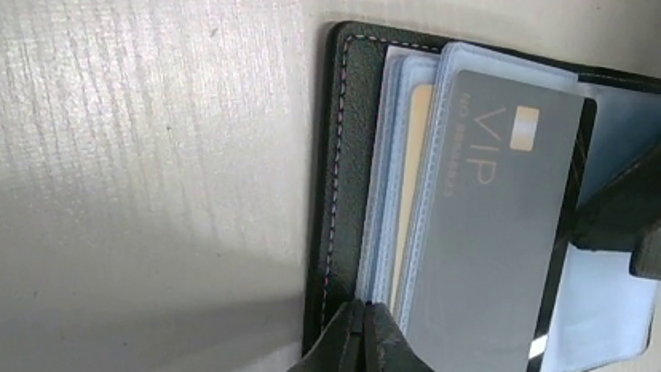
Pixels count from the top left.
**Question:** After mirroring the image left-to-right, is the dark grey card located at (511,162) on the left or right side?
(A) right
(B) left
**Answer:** B

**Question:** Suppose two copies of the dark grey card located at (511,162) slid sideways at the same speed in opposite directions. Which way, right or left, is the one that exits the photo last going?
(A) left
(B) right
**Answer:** A

